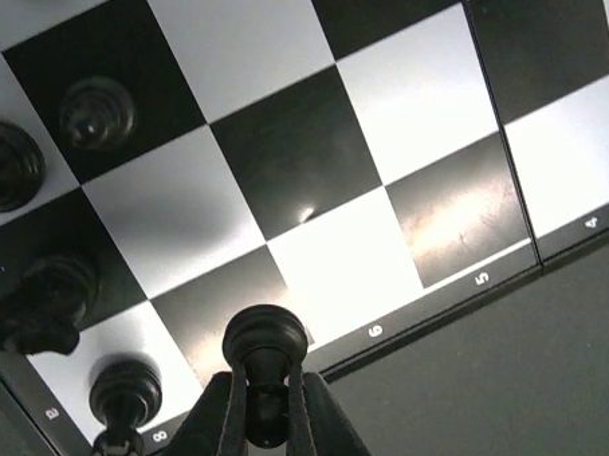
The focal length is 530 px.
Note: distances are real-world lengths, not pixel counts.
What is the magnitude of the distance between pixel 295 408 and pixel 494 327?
0.350 ft

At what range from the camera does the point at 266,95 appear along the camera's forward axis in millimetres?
116

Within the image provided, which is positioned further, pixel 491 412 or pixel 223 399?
pixel 491 412

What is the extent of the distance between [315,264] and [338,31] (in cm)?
5.5

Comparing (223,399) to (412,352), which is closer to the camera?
(223,399)

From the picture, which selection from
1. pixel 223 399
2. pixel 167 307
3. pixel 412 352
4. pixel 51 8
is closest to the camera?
pixel 223 399

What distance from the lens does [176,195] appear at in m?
0.119

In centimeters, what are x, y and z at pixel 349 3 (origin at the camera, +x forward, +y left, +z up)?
(11.4, -1.0, 4.9)

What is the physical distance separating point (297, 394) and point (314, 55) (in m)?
0.072

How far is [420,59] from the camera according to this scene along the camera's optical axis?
0.398 ft

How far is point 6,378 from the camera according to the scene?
12.4 centimetres

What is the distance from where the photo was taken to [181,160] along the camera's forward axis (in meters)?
0.117

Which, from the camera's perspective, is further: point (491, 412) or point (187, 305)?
point (491, 412)

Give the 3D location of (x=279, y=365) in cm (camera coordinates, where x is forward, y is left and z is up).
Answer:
(9.2, 0.4, -2.4)

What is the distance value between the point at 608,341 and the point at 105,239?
0.529 feet

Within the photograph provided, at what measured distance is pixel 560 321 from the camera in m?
0.173

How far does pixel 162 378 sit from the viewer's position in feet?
0.436

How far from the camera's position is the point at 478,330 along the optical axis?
0.167 meters

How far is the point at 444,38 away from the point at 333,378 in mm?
90

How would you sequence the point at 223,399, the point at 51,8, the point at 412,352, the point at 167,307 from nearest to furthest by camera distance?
the point at 223,399 → the point at 51,8 → the point at 167,307 → the point at 412,352

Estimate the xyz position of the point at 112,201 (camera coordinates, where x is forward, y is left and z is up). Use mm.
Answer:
(116, 43, 6)

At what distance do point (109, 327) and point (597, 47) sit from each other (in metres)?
0.136

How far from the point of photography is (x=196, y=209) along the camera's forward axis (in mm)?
121
